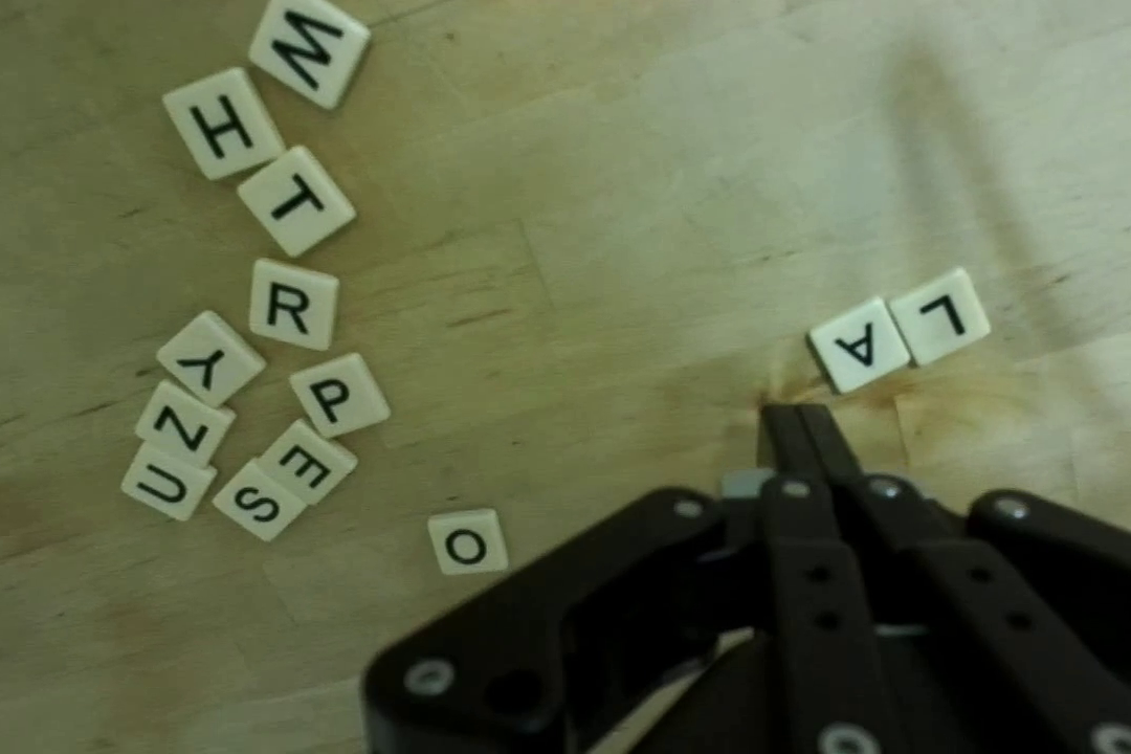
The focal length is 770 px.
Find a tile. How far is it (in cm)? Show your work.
Pixel: (215, 108)
Opposite edges: (185, 145), (262, 103)
Span in the image = √((262 − 185)² + (145 − 103)²) = 88 px
Actual span ≈ 2.0 cm
Depth = focal length × actual span ÷ span in the image = 770 × 2.0 ÷ 88 = 17.5 cm
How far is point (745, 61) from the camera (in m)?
0.162
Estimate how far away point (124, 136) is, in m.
0.169
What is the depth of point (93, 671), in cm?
23.6
